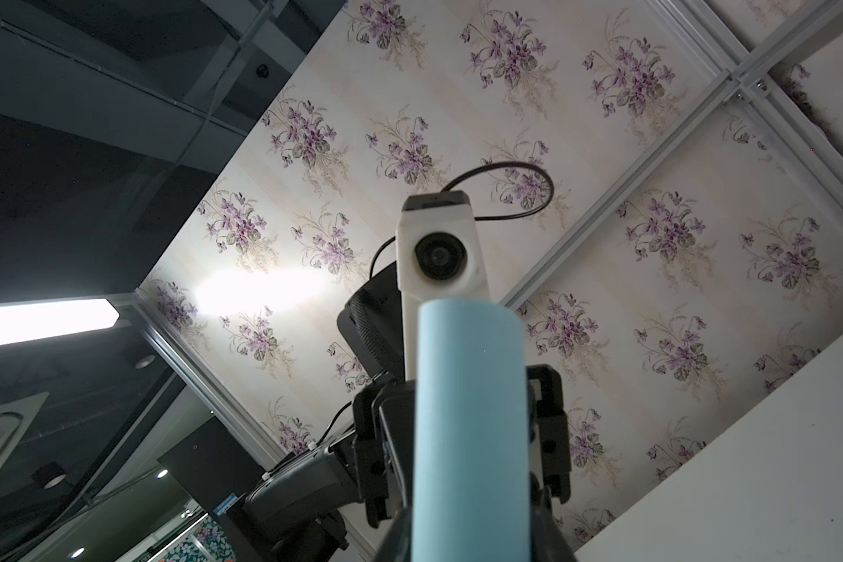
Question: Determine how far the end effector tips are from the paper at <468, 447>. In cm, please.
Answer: 2.9

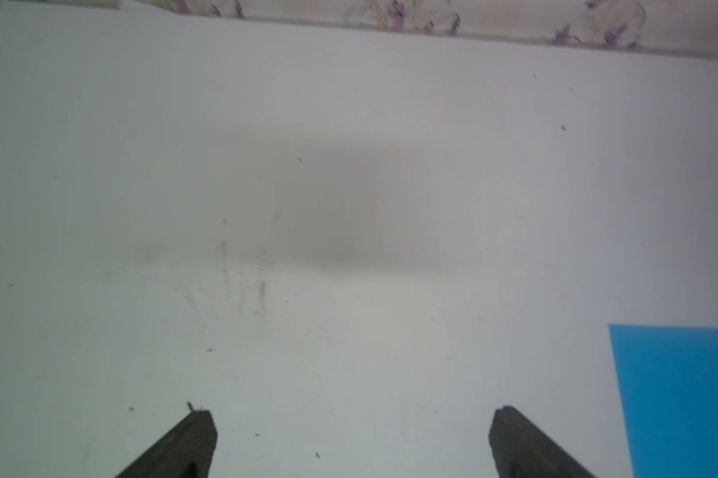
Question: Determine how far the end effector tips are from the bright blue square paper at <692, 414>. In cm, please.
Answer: 29.5

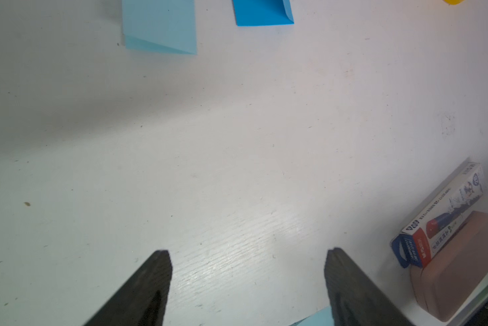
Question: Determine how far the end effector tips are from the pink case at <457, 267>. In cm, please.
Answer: 36.4

